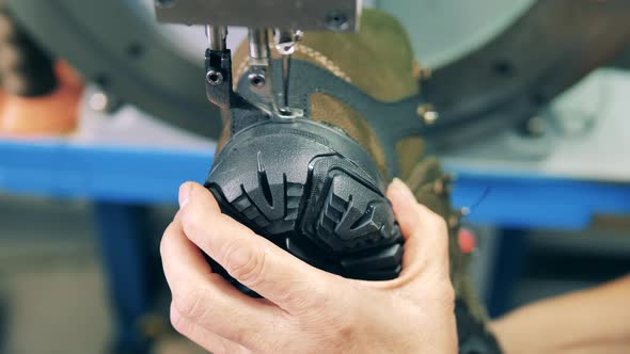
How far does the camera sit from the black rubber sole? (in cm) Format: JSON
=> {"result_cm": 49}
